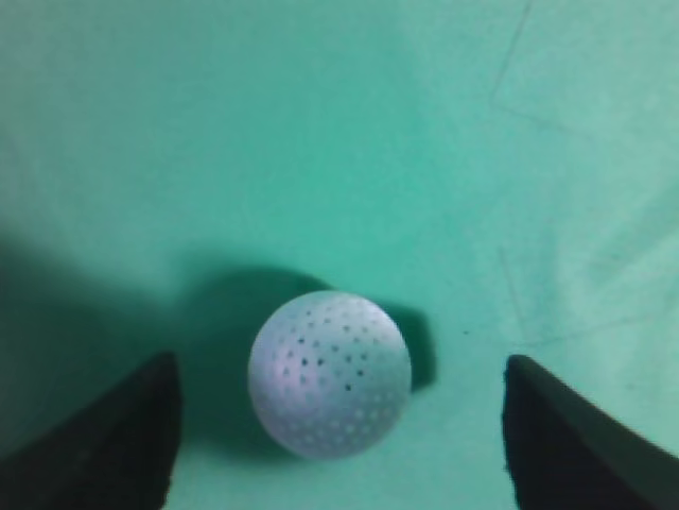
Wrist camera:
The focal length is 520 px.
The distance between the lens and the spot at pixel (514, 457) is 9.6 cm.
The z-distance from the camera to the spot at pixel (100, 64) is 14.8 cm.
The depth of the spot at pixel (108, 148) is 15.0 cm.
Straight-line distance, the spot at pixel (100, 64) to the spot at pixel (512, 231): 12.6 cm.
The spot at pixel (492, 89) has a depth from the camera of 14.6 cm.
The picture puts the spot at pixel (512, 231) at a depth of 14.8 cm.
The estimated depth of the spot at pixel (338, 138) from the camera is 14.6 cm.
